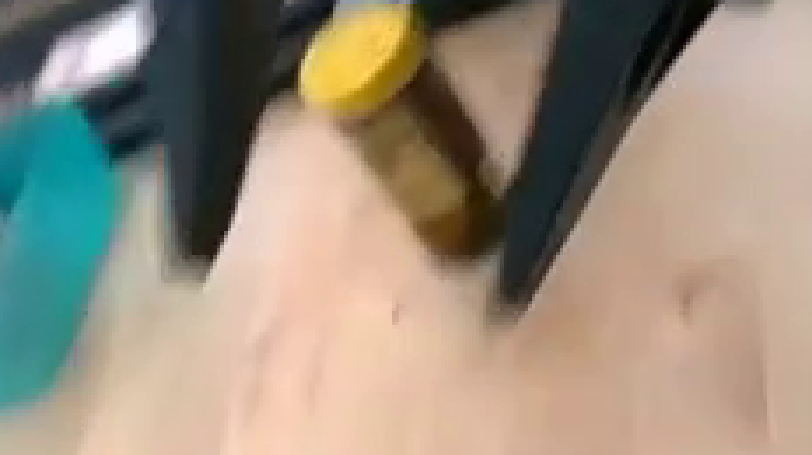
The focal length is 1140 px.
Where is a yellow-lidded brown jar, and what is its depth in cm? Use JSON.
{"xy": [376, 85], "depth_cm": 41.8}
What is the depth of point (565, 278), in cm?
45.5
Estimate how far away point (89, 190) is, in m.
0.66
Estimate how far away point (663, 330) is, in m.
0.41
